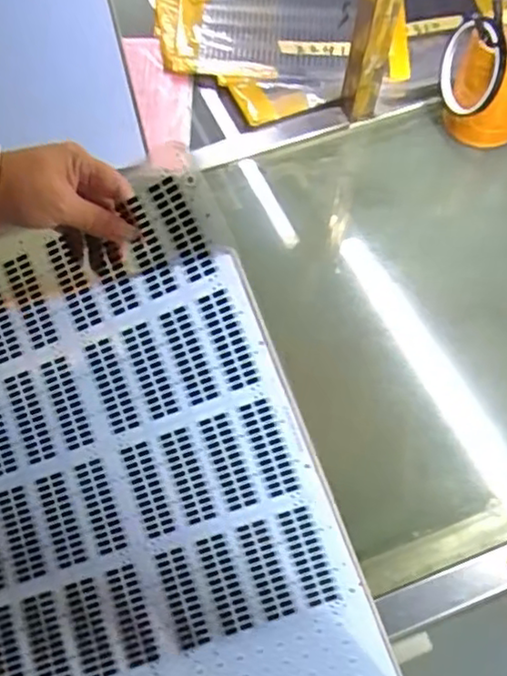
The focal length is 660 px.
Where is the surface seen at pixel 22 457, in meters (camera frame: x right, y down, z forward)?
(-0.187, 0.097, 0.511)

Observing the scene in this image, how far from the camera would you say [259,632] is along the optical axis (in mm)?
472

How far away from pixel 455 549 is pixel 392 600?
68 mm

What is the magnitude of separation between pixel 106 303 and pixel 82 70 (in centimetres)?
51.4

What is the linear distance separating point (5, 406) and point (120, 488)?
0.116 metres

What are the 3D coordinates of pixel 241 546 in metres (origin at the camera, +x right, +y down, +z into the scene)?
(-0.009, 0.162, 0.492)

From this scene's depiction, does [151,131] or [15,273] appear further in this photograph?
[151,131]

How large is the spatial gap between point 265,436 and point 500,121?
448 mm

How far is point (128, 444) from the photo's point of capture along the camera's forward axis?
1.672 feet

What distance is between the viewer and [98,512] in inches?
19.71

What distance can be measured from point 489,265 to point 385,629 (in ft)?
1.384

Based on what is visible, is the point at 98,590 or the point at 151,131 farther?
the point at 151,131

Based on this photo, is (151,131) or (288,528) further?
(151,131)

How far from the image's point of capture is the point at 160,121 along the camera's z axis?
2.442 ft

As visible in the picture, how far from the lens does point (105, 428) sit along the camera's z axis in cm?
51.3

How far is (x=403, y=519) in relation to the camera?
0.545m

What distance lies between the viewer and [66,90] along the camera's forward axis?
921mm

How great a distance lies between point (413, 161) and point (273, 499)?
17.29 inches

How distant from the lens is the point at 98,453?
0.510 metres

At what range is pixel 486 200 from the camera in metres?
0.760

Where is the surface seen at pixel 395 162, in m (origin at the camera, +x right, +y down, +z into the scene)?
(0.152, -0.186, 0.760)
